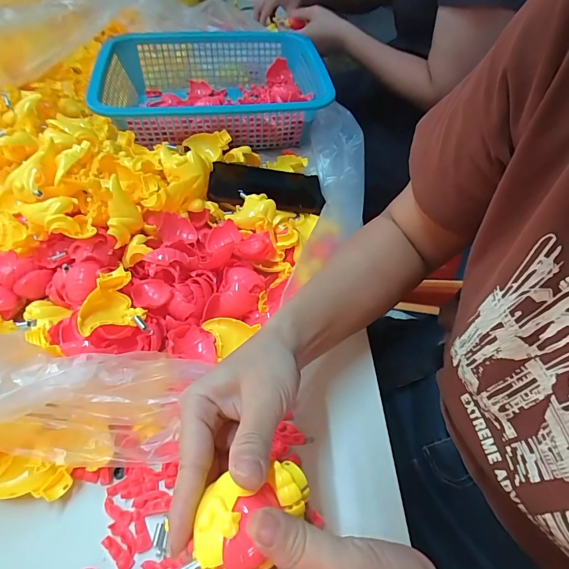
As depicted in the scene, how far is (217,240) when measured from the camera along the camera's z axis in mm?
450

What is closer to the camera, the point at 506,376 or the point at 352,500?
the point at 506,376

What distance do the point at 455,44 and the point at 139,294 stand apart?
63.9 centimetres

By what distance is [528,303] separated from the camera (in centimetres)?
23.8

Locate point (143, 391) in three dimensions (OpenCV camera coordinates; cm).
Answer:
(-12.3, 9.3, 32.6)

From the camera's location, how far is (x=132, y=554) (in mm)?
294

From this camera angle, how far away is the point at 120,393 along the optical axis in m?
0.317

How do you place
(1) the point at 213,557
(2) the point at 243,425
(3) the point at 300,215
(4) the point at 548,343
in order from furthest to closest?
(3) the point at 300,215 → (4) the point at 548,343 → (2) the point at 243,425 → (1) the point at 213,557

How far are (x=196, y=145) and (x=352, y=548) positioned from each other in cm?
51.4

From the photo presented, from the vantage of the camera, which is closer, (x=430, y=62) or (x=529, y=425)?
(x=529, y=425)

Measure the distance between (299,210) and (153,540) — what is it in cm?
39.3

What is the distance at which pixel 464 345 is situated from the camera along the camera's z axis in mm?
292

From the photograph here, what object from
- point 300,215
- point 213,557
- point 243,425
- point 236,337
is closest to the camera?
point 213,557

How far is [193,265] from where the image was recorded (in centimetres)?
41.0

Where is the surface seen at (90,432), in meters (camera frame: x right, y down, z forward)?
(-0.158, 0.121, 0.306)

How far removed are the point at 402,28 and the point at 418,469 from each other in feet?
2.899

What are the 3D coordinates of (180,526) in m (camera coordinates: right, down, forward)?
(-0.054, 0.125, 0.193)

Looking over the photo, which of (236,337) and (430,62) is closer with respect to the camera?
(236,337)

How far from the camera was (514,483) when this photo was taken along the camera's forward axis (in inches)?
10.41

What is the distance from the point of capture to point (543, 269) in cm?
22.5

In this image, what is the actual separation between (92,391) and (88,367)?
2.4 cm

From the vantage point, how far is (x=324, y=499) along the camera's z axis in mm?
312

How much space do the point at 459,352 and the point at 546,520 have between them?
0.384 ft
